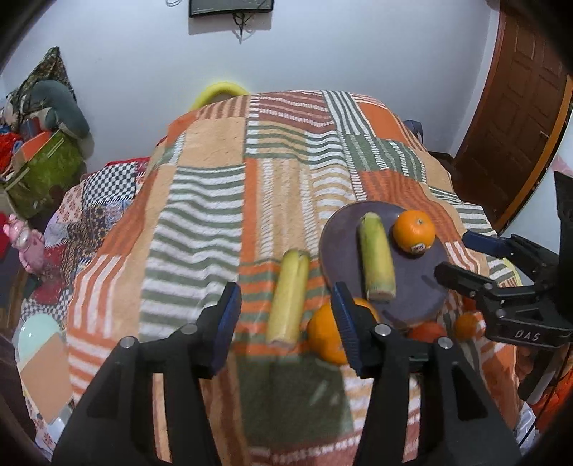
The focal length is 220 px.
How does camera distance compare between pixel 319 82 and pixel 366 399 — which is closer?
pixel 366 399

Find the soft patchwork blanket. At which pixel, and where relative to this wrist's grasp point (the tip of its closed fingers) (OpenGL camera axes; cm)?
(201,222), offset (-12.2, 4.7, -16.4)

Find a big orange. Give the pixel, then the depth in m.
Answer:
[327,337], 0.171 m

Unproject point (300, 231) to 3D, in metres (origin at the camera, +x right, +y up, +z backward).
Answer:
(0.018, -0.001, -0.304)

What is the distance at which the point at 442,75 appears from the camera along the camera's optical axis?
41.03 inches

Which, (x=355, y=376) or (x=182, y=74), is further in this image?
(x=182, y=74)

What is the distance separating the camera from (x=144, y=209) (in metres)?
0.276

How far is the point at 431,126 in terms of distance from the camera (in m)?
1.440

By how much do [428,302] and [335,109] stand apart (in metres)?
0.492

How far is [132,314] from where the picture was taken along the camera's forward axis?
17.5cm

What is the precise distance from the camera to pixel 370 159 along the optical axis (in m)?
0.409

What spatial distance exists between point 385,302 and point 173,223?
281 mm

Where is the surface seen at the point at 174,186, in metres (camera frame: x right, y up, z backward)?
(-0.177, 0.069, -0.307)

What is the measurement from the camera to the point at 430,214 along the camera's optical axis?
0.332m

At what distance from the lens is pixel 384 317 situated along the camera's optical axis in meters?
0.218

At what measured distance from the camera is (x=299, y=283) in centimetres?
22.5

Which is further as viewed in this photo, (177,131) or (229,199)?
(177,131)

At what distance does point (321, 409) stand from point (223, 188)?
328 mm

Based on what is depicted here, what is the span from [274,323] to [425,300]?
7.46 inches
